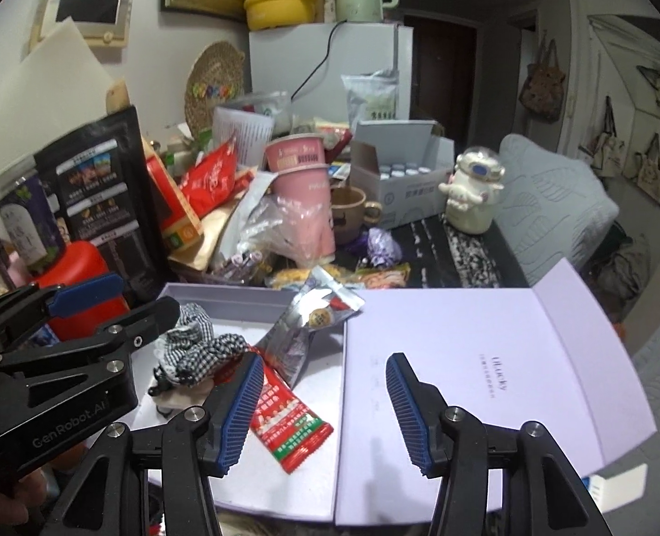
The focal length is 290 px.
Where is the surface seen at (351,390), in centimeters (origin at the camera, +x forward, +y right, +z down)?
(20.5, 1.7, 9.5)

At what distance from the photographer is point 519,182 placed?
0.535 meters

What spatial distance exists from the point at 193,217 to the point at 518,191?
648 millimetres

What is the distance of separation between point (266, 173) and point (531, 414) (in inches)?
15.79

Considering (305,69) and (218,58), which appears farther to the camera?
(305,69)

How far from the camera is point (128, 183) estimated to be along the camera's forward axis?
253mm

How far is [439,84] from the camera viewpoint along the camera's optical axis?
9.182 feet

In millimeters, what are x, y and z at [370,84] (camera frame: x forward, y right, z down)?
(463, 79, -356)

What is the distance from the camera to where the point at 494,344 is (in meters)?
0.222

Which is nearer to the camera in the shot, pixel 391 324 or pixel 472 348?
pixel 472 348

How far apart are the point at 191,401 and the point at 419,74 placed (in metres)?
3.803

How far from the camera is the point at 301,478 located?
19.3cm

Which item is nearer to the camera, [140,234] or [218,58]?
[140,234]

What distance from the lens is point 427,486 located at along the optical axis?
0.449 ft

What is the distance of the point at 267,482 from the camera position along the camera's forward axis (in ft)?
0.616

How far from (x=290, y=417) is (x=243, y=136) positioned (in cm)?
40.8

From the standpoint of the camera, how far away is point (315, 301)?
26.6 cm
